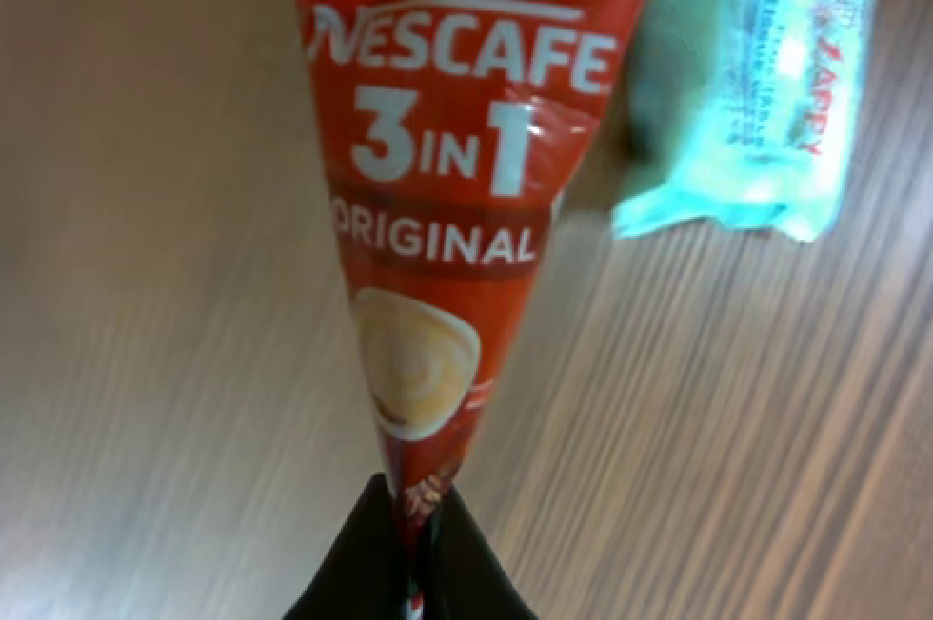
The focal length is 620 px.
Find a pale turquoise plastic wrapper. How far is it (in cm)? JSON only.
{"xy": [753, 90], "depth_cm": 16.9}
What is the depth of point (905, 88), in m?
0.215
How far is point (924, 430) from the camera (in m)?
0.241
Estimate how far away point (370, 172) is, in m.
0.067
